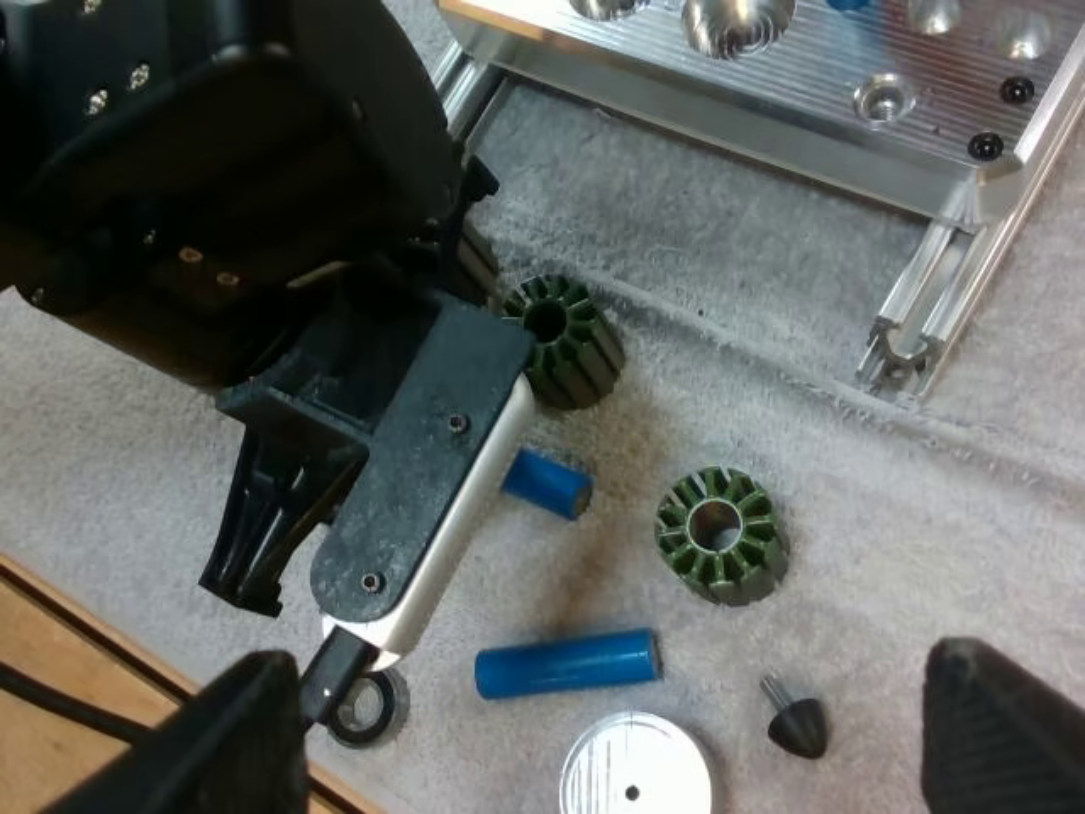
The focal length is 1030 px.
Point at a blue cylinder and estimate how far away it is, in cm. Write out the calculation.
Location: (612, 660)
Edge pixels: (474, 678), (656, 653)
Apparent span = √((656 - 474)² + (678 - 653)²) = 184 px
Real span ≈ 6.5 cm
Distance from the camera = focal length × real span / apparent span = 1030 × 6.5 / 184 = 36.4 cm
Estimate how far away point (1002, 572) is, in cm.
33.3
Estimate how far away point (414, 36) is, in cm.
48.3
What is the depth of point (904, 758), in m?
0.325
